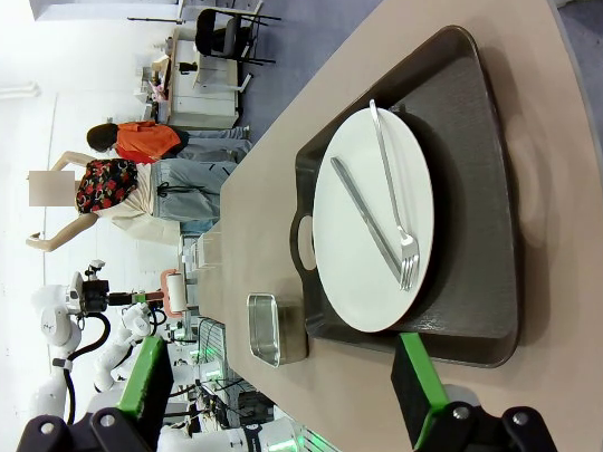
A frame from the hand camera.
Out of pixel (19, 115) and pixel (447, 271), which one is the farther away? pixel (19, 115)
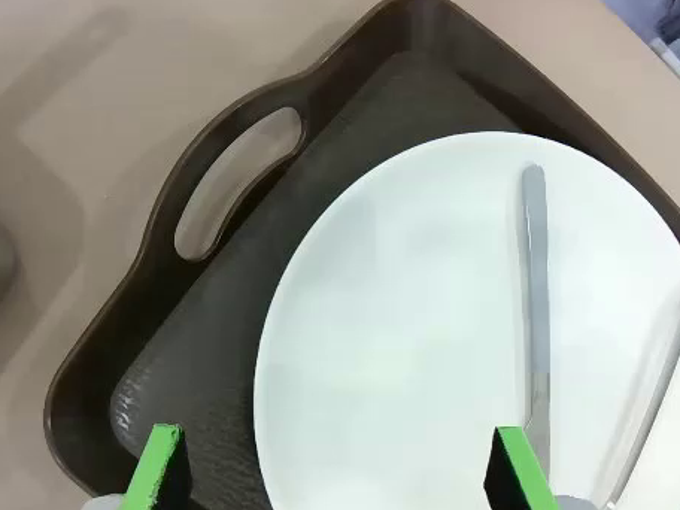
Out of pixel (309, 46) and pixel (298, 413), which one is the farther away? pixel (309, 46)
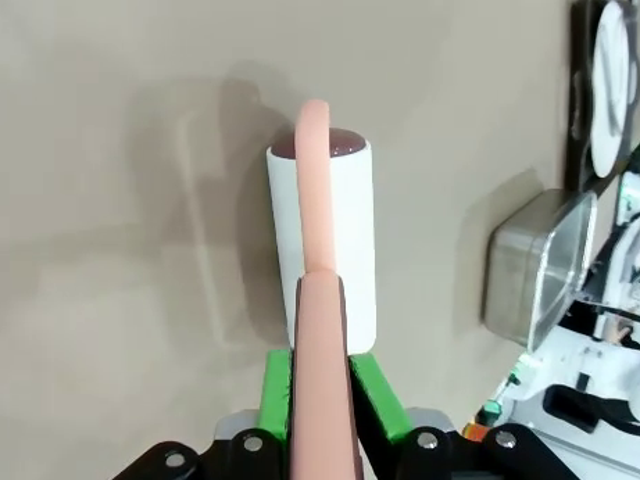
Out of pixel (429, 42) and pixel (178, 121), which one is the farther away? pixel (429, 42)
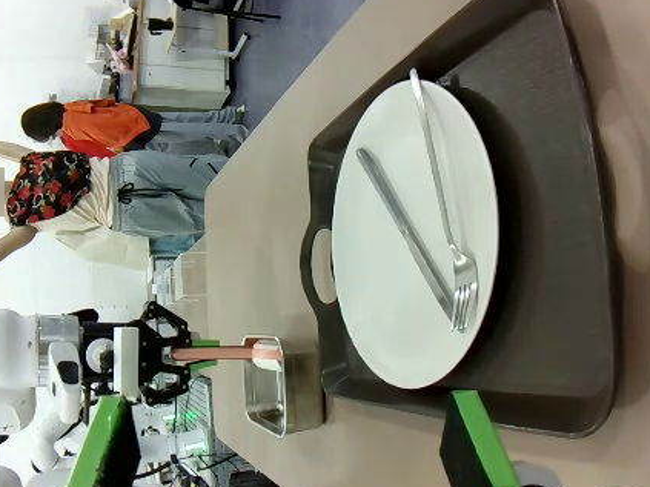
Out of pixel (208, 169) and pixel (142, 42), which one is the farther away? pixel (142, 42)
